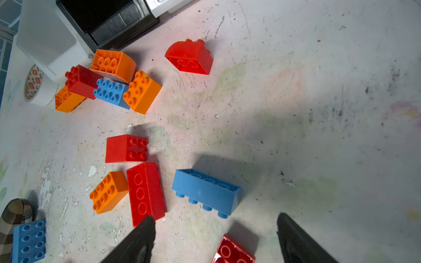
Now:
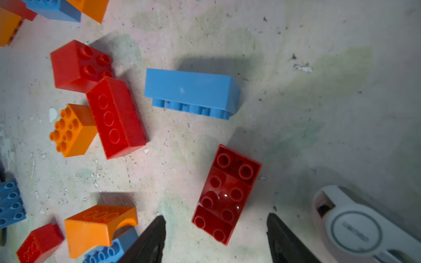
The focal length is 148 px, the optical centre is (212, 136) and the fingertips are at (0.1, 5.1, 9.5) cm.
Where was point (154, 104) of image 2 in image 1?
[177, 195]
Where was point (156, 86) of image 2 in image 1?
[181, 185]
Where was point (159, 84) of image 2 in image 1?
[183, 184]
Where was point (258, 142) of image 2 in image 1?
[254, 233]
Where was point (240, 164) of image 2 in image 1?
[238, 258]
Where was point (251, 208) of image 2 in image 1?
out of view
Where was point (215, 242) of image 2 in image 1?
out of view
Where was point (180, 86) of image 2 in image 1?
[198, 189]
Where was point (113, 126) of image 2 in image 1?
[143, 200]
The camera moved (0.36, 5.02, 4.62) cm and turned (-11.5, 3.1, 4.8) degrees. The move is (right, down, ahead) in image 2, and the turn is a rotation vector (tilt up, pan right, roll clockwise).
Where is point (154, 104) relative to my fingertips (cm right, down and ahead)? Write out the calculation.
Same point in image 1: (177, 195)
Lens distortion: small, but non-square pixels can throw off triangulation
Depth ≈ 11.1 cm
Right of the camera ≈ -4.3 cm
Down from the camera ≈ -2.2 cm
Offset = (right, down, depth) - fingertips = (-4.3, -2.2, 11.1) - (0.1, 5.1, 9.5) = (-4.4, -7.3, 1.6) cm
Between the fingers? no
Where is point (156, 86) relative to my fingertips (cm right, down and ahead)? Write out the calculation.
Same point in image 1: (181, 185)
Lens distortion: small, but non-square pixels can throw off triangulation
Depth ≈ 10.5 cm
Right of the camera ≈ -4.0 cm
Down from the camera ≈ -3.3 cm
Offset = (right, down, depth) - fingertips = (-4.0, -3.3, 10.5) - (0.1, 5.1, 9.5) = (-4.1, -8.4, 1.0) cm
Between the fingers? no
